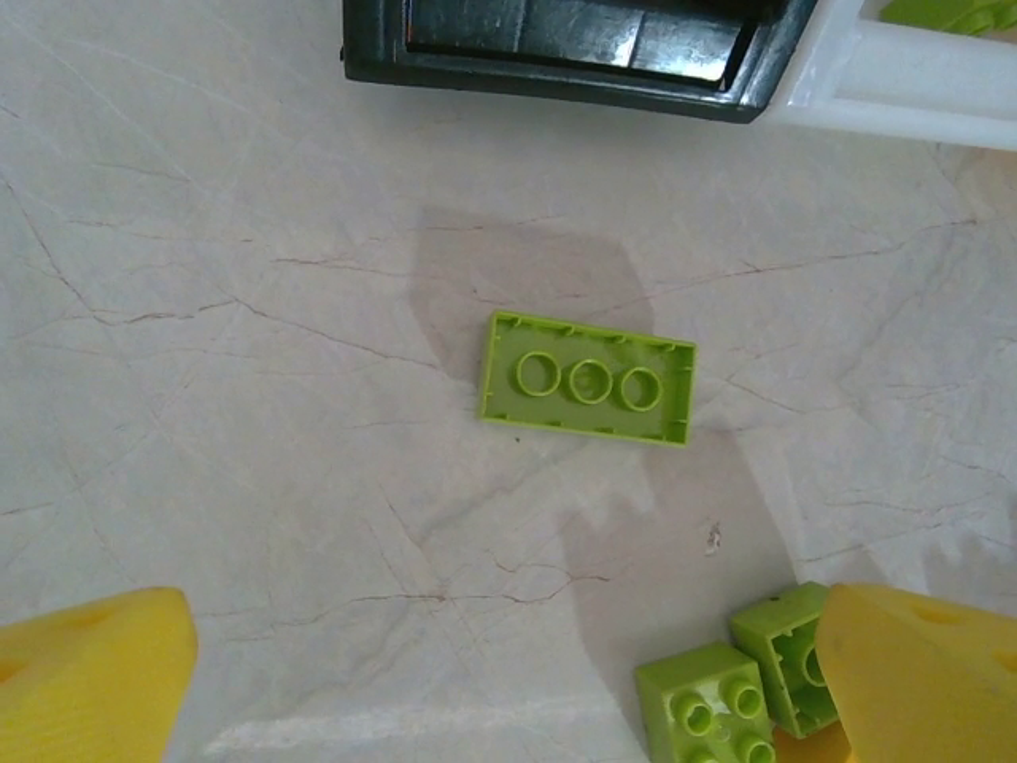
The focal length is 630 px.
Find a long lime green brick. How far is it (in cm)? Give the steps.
Pixel: (556, 374)
Edges: (485, 364), (691, 392)
Size in the image = sqrt((691 - 485)^2 + (392 - 364)^2) = 208 px
Actual size: about 6.4 cm
Depth = focal length * actual size / size in the image = 630 * 6.4 / 208 = 19.4 cm
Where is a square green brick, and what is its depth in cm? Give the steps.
Pixel: (701, 695)
Edges: (644, 721), (763, 699)
Size in the image = sqrt((763 - 644)^2 + (721 - 699)^2) = 121 px
Actual size: about 3.5 cm
Depth = focal length * actual size / size in the image = 630 * 3.5 / 121 = 18.2 cm
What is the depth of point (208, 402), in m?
0.17
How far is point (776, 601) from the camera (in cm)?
19.6
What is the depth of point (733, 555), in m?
0.20
